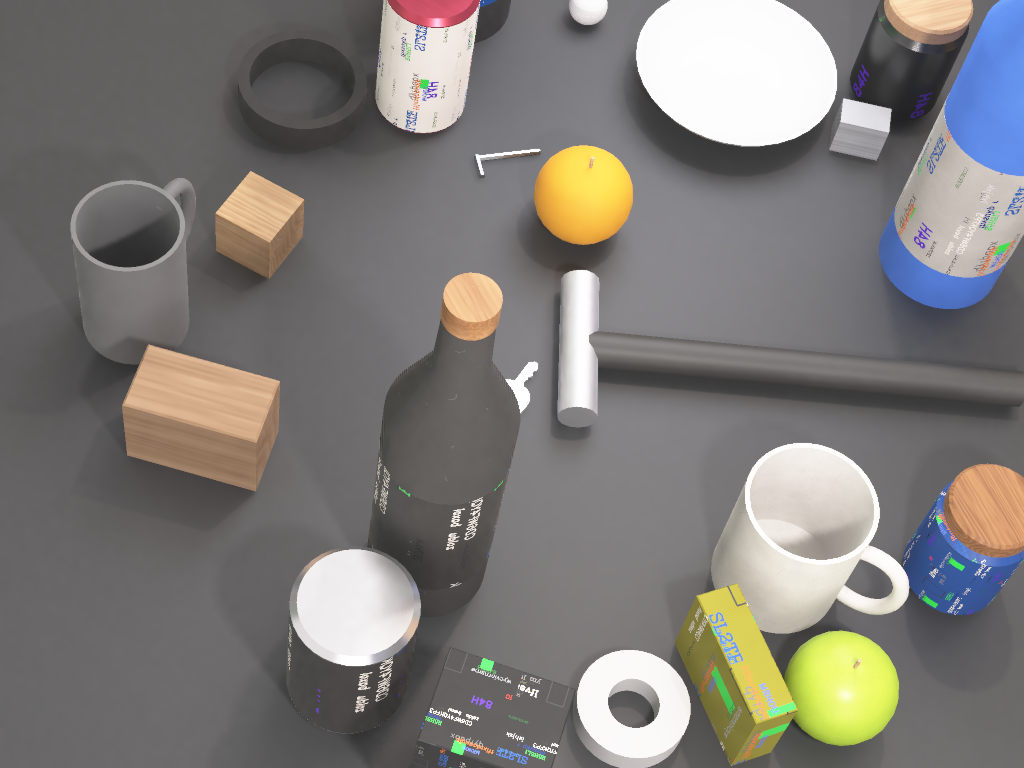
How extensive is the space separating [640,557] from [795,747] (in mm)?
155

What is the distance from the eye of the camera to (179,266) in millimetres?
1212

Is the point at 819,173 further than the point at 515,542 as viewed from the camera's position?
Yes

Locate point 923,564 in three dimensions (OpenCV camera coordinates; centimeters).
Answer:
(26.1, 11.5, 121.9)

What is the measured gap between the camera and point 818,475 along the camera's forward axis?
120.5cm

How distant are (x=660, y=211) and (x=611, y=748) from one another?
0.42 meters

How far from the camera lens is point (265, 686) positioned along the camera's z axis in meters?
1.16

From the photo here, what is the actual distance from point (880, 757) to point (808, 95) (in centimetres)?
51.8

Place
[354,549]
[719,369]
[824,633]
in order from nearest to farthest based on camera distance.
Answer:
[354,549] < [824,633] < [719,369]

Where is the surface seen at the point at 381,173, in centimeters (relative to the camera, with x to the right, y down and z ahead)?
(-9.4, -15.1, 137.7)

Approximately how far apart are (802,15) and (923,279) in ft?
0.89

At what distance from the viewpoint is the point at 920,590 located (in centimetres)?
123.5

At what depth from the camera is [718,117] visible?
4.713 feet

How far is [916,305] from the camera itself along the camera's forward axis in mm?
1371

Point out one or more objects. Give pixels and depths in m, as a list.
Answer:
- box (735,674): 1.126 m

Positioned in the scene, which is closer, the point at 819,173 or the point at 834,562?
the point at 834,562

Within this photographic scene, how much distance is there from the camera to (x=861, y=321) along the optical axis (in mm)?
1358

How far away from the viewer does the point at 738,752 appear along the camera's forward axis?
1.15m
